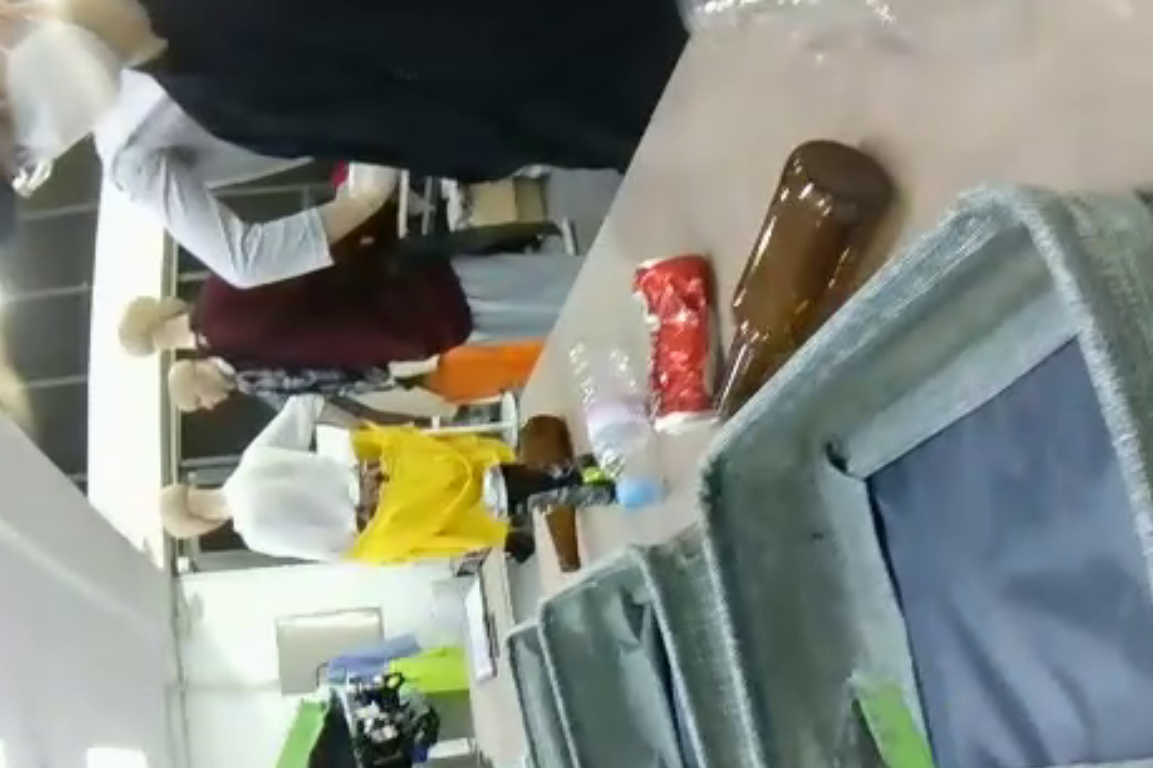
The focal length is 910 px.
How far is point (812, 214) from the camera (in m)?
0.412
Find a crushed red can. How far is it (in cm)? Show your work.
Position in the image: (674, 287)
Edge pixels: (669, 256), (694, 423)
Span in pixels = sqrt((694 - 669)^2 + (423 - 256)^2) = 169 px
Actual span: about 12.0 cm
Depth = focal length * actual span / span in pixels = 910 * 12.0 / 169 = 64.6 cm
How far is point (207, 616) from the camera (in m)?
5.820
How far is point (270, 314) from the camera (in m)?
2.121
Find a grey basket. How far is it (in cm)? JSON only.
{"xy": [817, 606], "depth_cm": 47.4}
